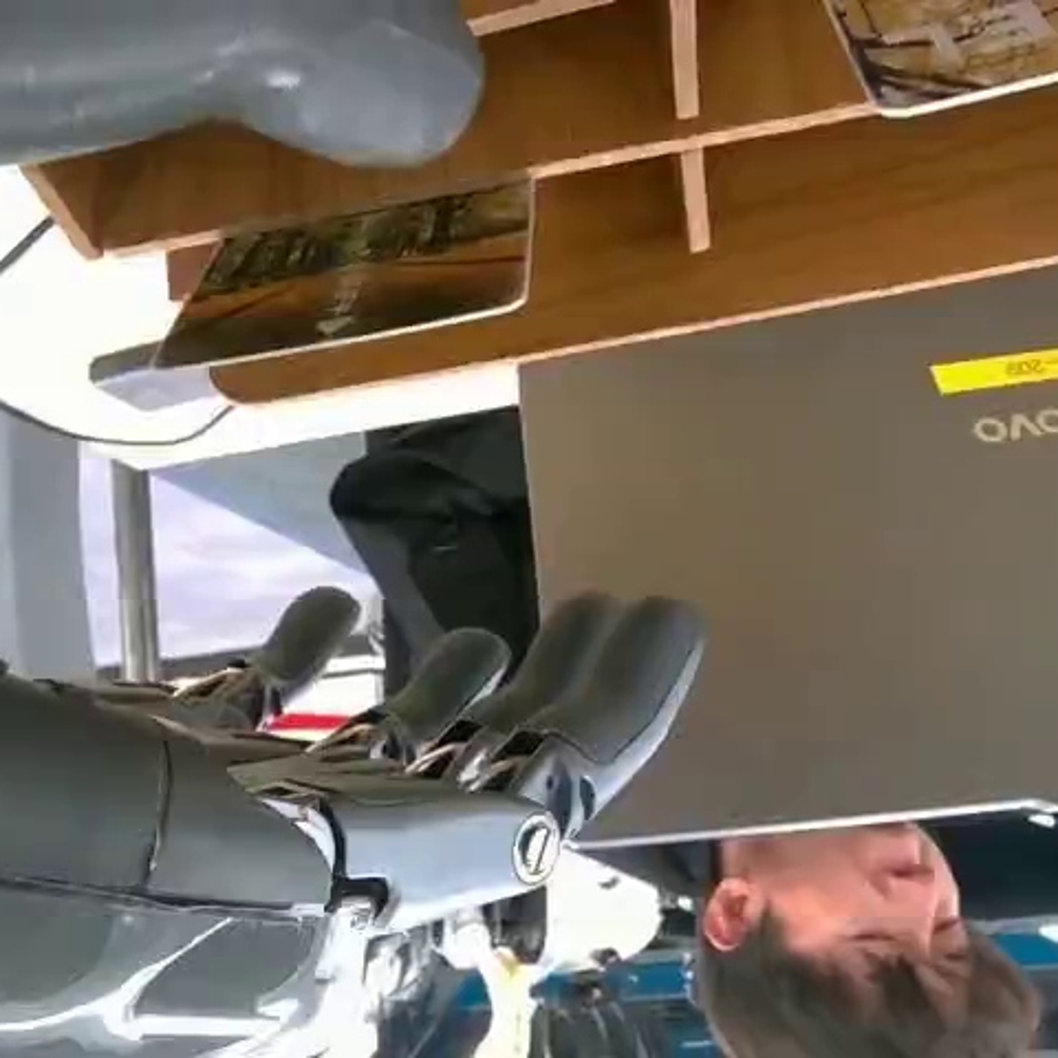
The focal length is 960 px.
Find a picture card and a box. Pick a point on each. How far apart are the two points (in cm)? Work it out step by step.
Picture card: pixel (358, 265), depth ≈ 14.2 cm
Box: pixel (951, 199), depth ≈ 16.3 cm
Gap in the image plane ≈ 10.1 cm
Depth gap = 16.3 - 14.2 = 2.1 cm
Distance = sqrt(gap in the image plane^2 + depth gap^2) = sqrt(10.1^2 + 2.1^2) = 10.3 cm
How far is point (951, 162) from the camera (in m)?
0.165
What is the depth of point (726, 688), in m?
0.278
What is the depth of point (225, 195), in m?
0.158
